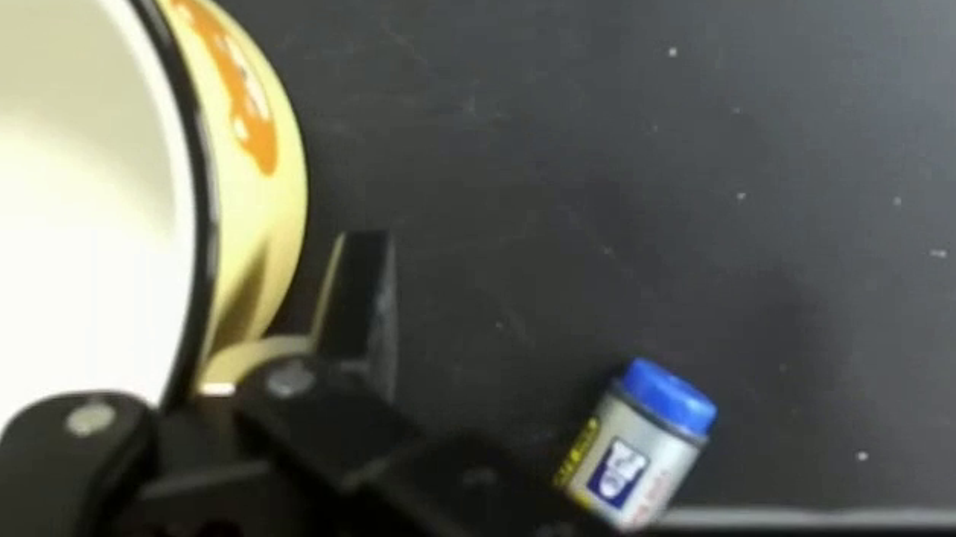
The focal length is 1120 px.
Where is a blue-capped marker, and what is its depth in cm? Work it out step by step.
Location: (646, 431)
Endpoints: (592, 417), (684, 474)
Apparent span = √((684 − 592)² + (474 − 417)²) = 108 px
Actual span ≈ 1.8 cm
Distance = focal length × actual span / apparent span = 1120 × 1.8 / 108 = 18.7 cm
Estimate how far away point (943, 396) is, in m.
0.205
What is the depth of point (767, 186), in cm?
20.5
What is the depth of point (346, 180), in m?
0.206
